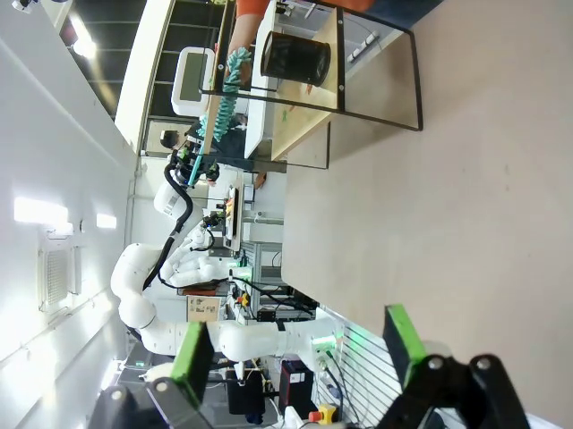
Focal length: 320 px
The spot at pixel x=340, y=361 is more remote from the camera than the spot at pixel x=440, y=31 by 21.5 in.
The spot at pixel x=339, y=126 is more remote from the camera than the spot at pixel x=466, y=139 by 16.5 in.
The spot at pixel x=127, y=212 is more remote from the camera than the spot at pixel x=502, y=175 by 187.9 in.
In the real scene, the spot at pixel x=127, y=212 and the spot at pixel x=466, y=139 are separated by 220.2 in, point to point.
